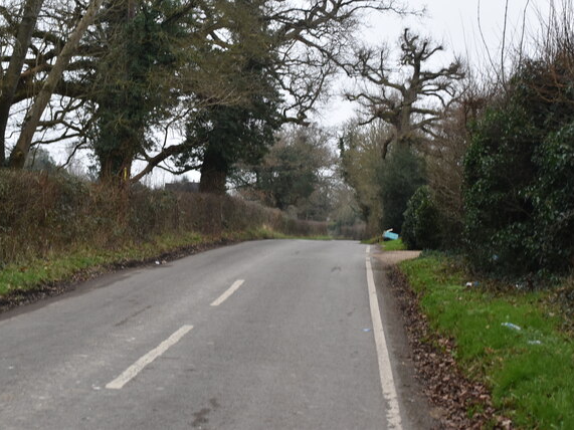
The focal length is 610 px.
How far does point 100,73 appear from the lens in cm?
2096

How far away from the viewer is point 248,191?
55.2m

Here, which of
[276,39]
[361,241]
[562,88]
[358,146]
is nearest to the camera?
[562,88]

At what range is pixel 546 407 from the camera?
5.19m

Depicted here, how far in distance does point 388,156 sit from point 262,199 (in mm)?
20137

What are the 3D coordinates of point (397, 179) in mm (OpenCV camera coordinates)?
(6523, -2106, 36036)

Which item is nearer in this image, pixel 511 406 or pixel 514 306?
pixel 511 406

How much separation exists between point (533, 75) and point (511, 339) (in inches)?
241

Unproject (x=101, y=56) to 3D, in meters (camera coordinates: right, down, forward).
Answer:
(-6.71, -5.71, 22.07)

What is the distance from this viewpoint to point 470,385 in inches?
256

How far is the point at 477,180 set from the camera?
13.1 metres

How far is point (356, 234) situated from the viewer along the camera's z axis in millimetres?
77902

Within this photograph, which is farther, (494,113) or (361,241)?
(361,241)

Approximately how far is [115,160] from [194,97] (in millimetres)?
3975

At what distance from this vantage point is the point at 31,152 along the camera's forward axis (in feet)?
98.7

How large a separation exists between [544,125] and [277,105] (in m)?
21.8

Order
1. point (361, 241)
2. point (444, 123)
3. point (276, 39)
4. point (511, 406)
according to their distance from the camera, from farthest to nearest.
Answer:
point (361, 241)
point (276, 39)
point (444, 123)
point (511, 406)

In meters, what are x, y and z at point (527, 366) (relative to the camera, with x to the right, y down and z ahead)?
(2.46, 1.55, 6.24)

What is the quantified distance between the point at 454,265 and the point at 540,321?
6303mm

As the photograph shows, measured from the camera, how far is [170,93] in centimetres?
2296

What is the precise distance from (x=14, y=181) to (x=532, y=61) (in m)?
10.8

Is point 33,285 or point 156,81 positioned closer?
point 33,285

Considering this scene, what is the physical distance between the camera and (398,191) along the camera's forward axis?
36.9 m
